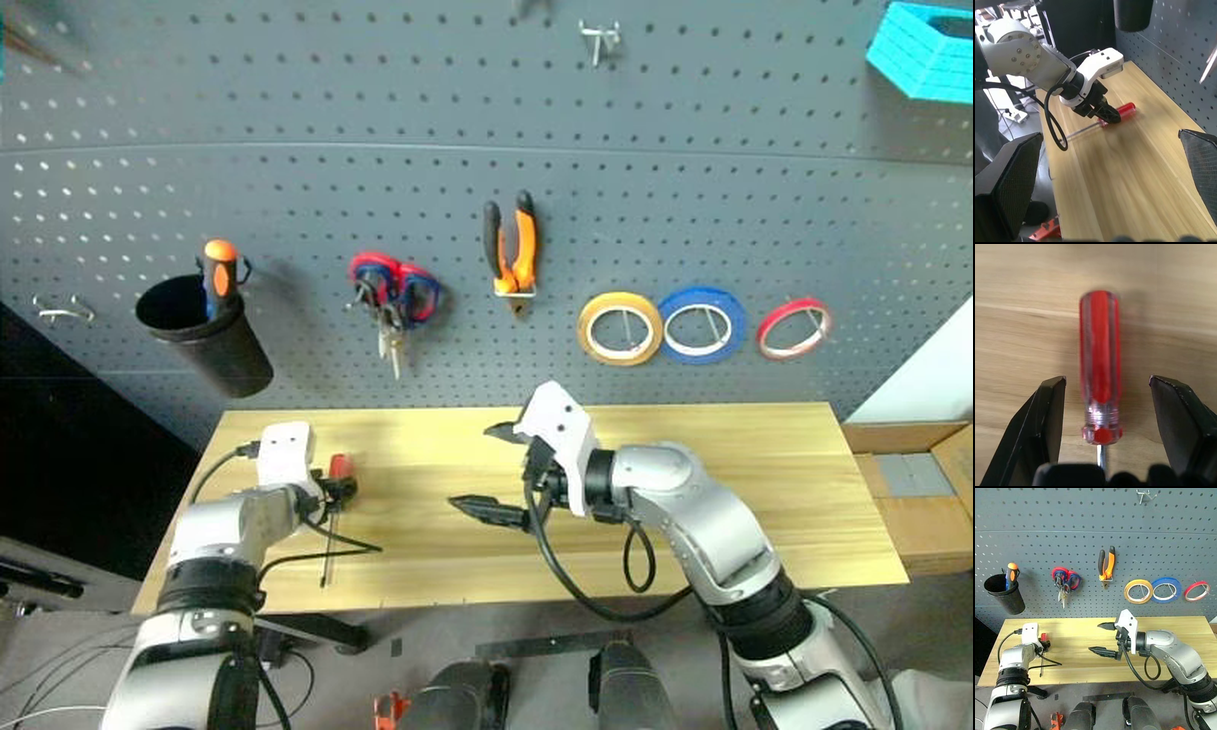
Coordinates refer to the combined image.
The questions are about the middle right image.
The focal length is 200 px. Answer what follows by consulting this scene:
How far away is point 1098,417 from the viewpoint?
0.11 meters

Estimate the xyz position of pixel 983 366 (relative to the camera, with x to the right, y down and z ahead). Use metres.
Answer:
(-0.078, 0.001, 0.135)

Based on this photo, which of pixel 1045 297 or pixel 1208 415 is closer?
pixel 1208 415

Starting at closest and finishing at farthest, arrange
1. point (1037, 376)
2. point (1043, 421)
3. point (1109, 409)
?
point (1043, 421) < point (1109, 409) < point (1037, 376)

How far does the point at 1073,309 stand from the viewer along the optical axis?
0.452 ft

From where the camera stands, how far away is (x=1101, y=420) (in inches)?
4.20

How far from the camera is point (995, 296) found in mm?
143

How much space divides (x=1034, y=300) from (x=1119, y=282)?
61mm

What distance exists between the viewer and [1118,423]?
110 mm

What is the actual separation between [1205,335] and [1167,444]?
0.08 meters

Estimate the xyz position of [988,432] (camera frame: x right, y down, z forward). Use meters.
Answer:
(-0.070, 0.044, 0.128)

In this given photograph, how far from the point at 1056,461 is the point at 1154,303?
11.3cm

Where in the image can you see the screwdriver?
(1100, 380)

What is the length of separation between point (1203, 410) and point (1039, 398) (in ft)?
0.20

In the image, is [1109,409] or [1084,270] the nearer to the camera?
[1109,409]

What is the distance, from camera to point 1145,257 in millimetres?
141

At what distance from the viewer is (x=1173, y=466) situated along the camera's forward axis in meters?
0.08

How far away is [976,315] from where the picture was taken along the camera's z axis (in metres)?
0.14
